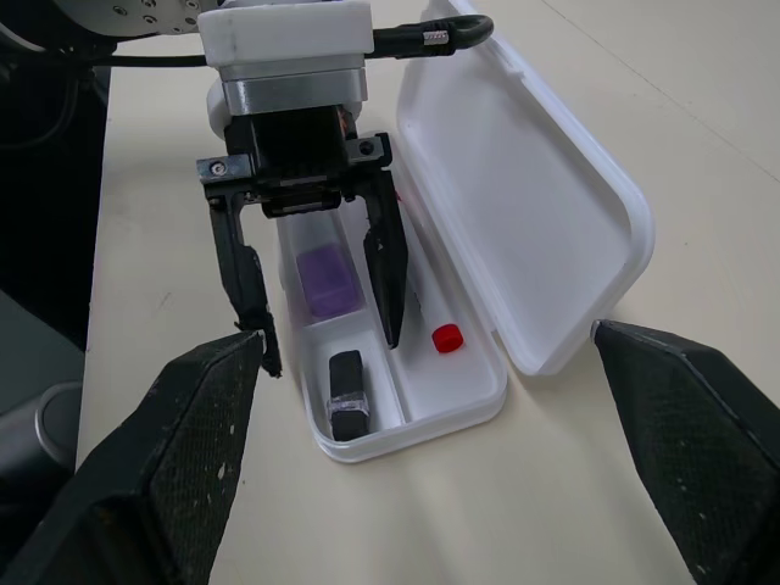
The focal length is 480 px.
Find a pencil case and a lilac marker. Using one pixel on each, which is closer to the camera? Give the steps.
Pencil case: pixel (573, 232), depth ≈ 17.7 cm
Lilac marker: pixel (328, 279), depth ≈ 24.5 cm
Compare the depths: 17.7 < 24.5
Closer: pencil case
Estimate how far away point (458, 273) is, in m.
0.252
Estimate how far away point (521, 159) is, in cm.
20.1
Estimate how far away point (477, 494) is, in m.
0.193
